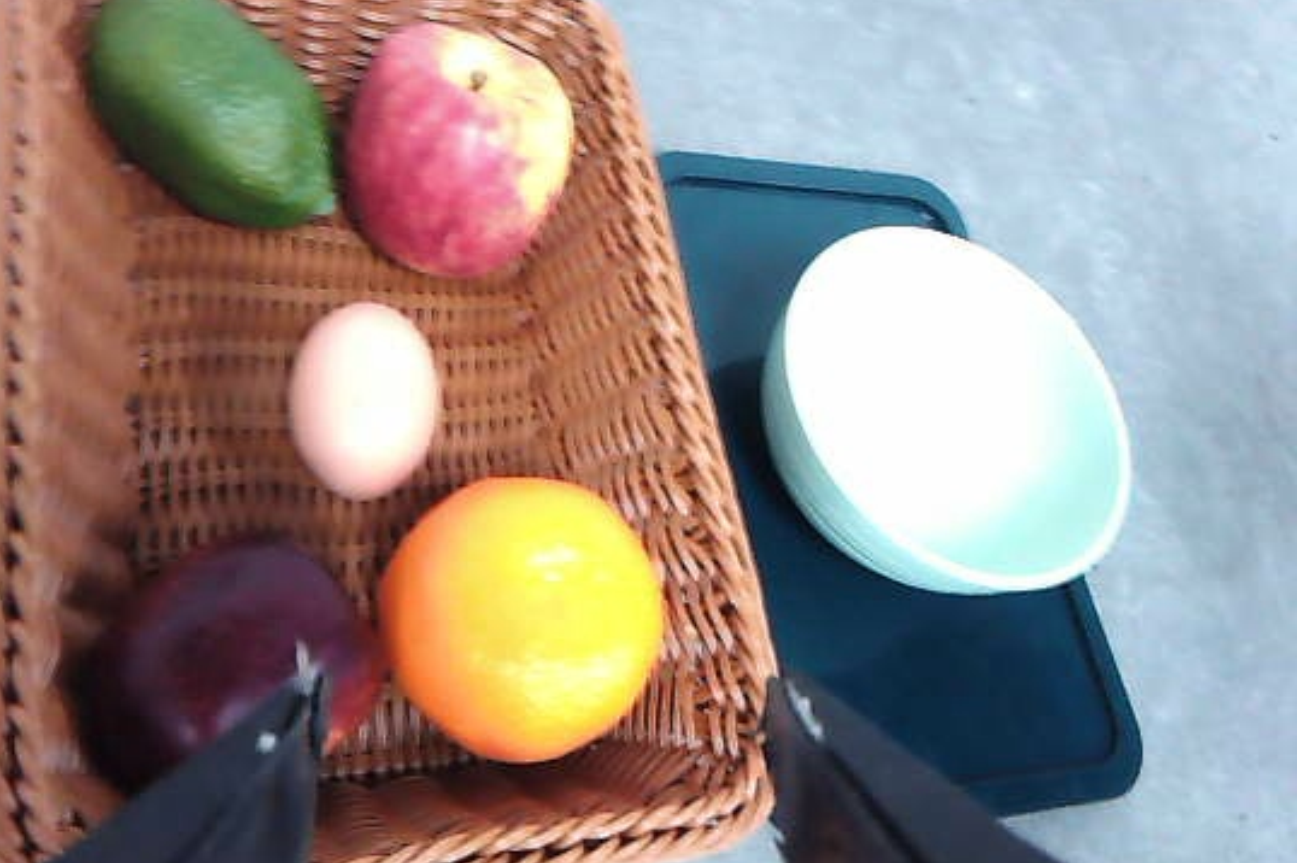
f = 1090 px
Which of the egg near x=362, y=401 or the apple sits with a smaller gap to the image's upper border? the apple
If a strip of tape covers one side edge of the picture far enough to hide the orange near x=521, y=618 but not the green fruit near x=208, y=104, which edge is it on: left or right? right
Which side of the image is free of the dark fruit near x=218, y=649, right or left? right
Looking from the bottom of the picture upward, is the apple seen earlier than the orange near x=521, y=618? no
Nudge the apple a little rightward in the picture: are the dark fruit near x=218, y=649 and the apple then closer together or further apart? further apart
